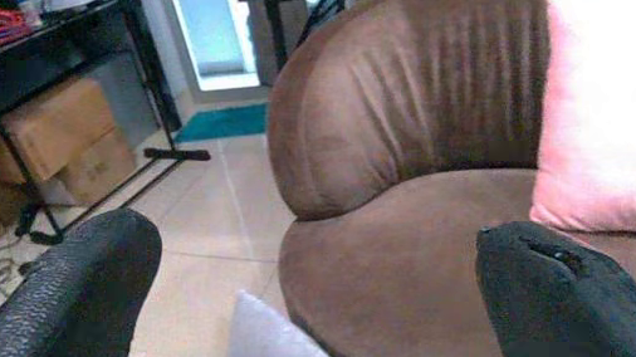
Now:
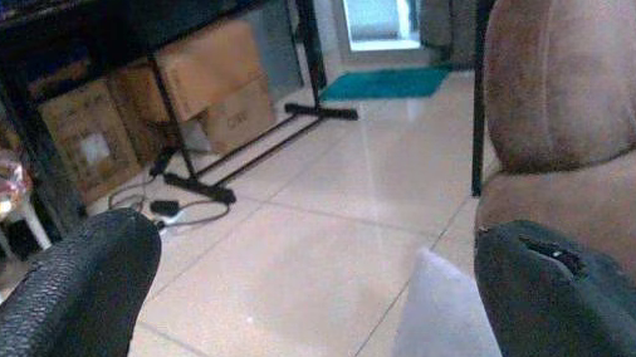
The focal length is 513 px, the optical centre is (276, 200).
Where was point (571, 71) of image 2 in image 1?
[323, 148]
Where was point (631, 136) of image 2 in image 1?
[376, 185]
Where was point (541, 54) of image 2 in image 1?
[301, 138]
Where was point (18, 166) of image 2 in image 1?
out of view
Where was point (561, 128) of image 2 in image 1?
[324, 188]
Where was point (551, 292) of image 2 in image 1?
on the gripper
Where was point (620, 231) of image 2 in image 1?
[356, 265]
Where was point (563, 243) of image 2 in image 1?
on the gripper
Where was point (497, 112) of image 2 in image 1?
[280, 180]
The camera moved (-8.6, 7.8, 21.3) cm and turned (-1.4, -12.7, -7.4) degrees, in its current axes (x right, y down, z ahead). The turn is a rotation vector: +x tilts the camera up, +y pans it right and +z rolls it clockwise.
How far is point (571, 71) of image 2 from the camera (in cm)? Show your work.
In image 1: (323, 148)
Lens distortion: small
Corrected for the turn = (323, 148) rotated by (1.4, 12.7, 7.4) degrees = (450, 147)
Parallax in x = 450 - 571 = -121 px
Pixels from centre = 450 - 276 = 174 px
Depth = (focal length * move right - pixels from centre * move ahead) / parallax = (513 * (-8.6) - 174 * 21.3) / (-121) = (-4411.8 - 3706.2) / (-121) = -8118 / (-121) = 67.1 cm
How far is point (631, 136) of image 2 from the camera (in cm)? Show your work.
In image 1: (376, 185)
Lens distortion: small
Corrected for the turn = (376, 185) rotated by (1.4, 12.7, 7.4) degrees = (503, 193)
Parallax in x = 503 - 631 = -128 px
Pixels from centre = 503 - 276 = 227 px
Depth = (focal length * move right - pixels from centre * move ahead) / parallax = (513 * (-8.6) - 227 * 21.3) / (-128) = (-4411.8 - 4835.1) / (-128) = -9246.9 / (-128) = 72.2 cm
